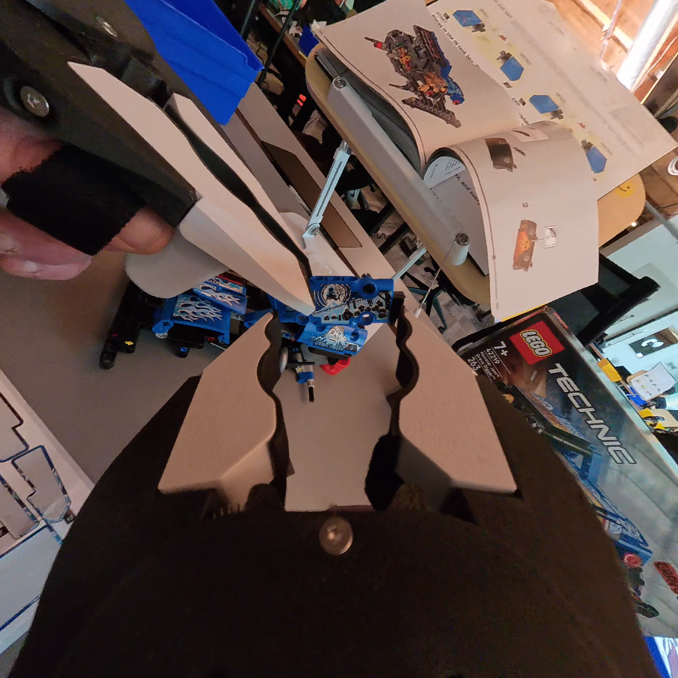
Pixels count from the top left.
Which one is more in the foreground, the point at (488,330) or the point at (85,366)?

That would be the point at (85,366).

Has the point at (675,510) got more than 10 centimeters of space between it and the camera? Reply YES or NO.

YES

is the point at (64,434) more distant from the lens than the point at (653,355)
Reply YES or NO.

NO

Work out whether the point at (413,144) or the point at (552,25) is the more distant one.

The point at (552,25) is farther.

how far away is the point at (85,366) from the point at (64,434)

It comes to 4.2 centimeters.

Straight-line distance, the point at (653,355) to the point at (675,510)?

About 623.3 centimeters.

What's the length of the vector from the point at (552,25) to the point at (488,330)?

I get 107.0 centimeters.

